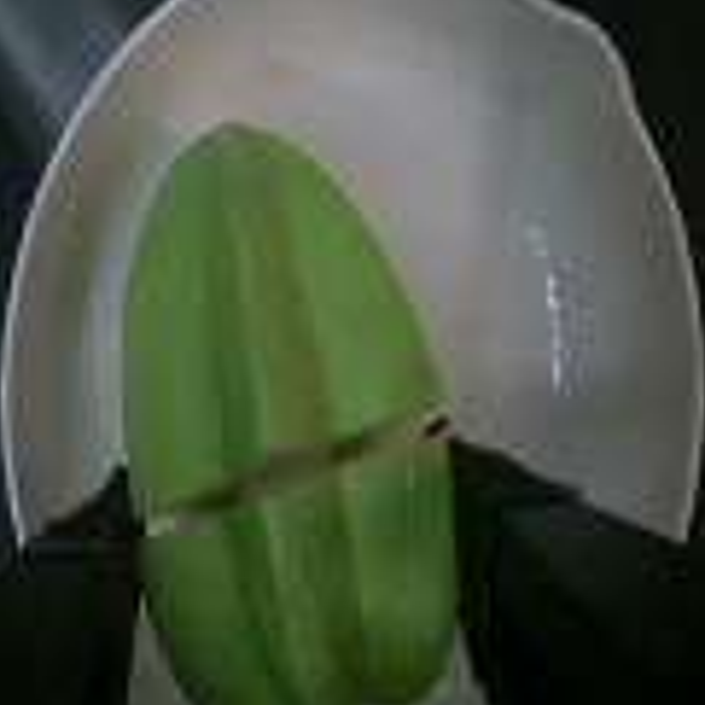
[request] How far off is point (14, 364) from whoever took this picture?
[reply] 14.8 cm
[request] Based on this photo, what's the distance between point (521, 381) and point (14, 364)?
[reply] 9.3 cm
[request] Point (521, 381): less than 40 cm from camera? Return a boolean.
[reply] true
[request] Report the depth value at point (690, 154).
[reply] 18.9 cm
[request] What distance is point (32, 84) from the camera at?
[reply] 15.3 cm
